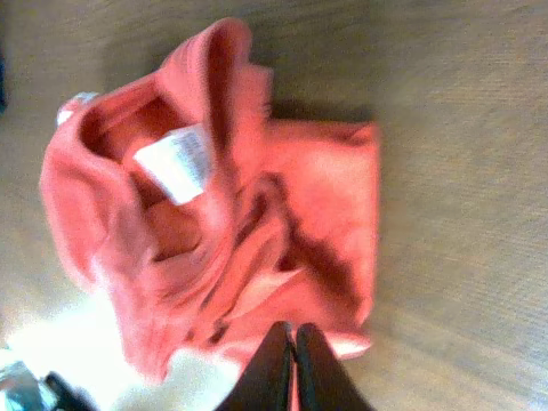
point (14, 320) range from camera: 78 cm.
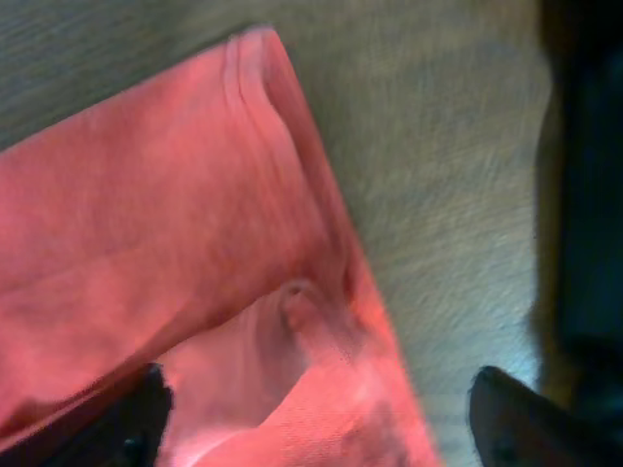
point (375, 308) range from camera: 15 cm.
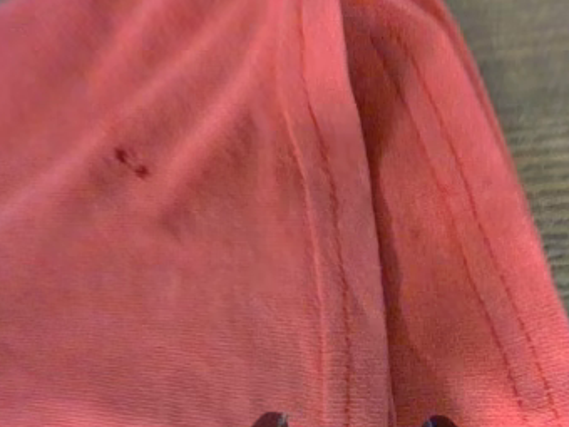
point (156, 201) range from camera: 14 cm.
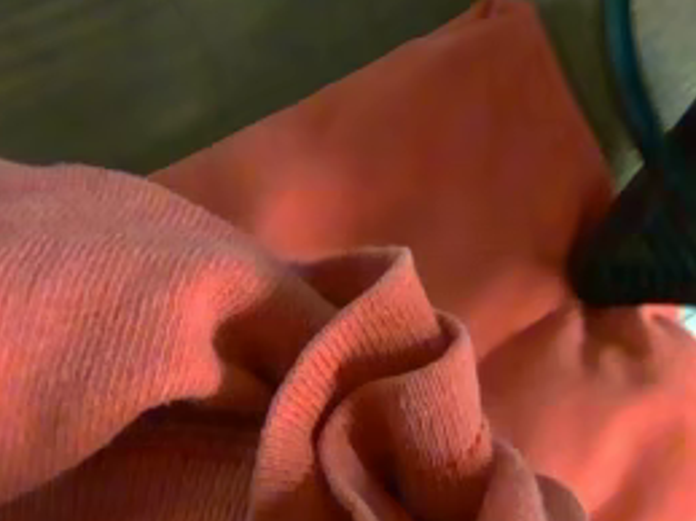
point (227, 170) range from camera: 23 cm.
